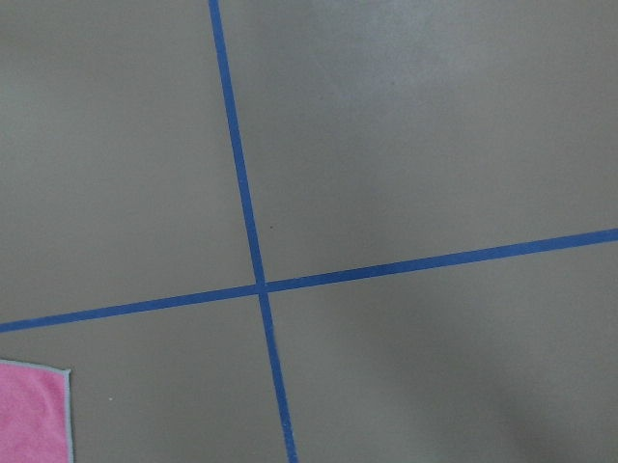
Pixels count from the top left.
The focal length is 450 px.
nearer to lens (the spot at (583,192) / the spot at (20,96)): the spot at (583,192)
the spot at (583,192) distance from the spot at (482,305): 12.7 centimetres
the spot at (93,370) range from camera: 47.9 centimetres
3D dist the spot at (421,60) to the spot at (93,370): 45.8 centimetres
